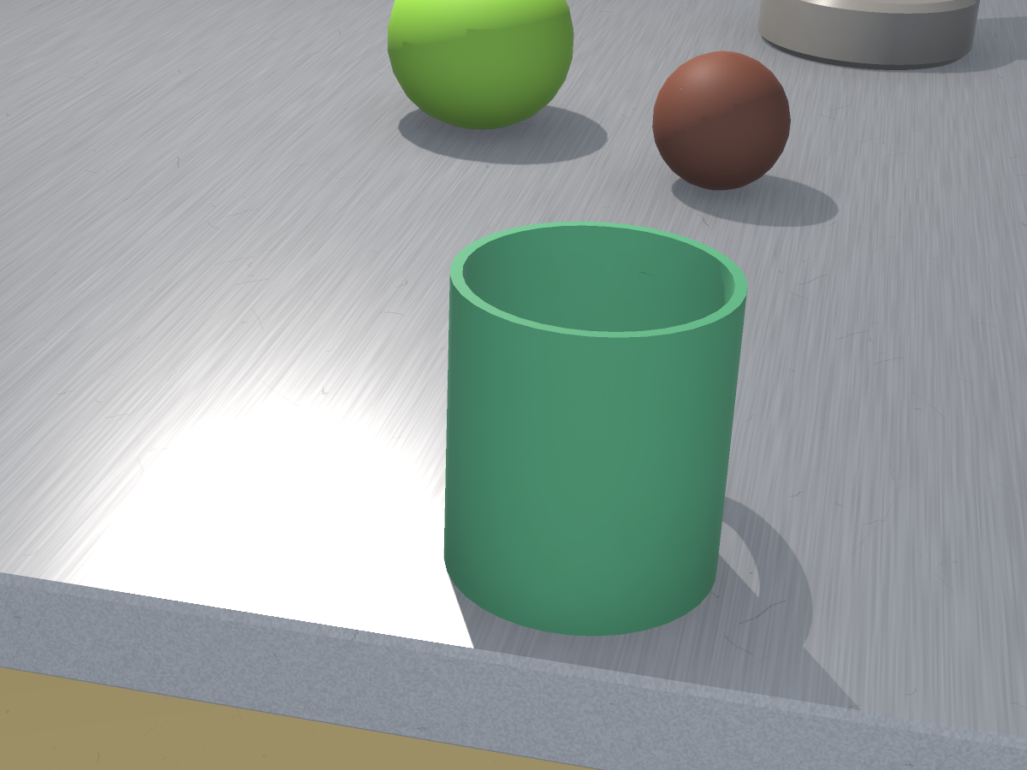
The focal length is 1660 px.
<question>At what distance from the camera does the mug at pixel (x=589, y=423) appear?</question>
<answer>38.0 cm</answer>
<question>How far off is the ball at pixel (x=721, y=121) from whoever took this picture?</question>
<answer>66.1 cm</answer>
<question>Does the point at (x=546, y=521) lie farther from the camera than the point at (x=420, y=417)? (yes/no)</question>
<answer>no</answer>
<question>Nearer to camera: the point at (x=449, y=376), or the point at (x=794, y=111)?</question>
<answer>the point at (x=449, y=376)</answer>
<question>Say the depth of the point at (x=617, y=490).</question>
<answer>38.8 cm</answer>
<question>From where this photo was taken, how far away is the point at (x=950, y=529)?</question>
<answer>45.7 cm</answer>
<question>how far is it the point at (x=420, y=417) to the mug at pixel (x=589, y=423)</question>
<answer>13.3 cm</answer>
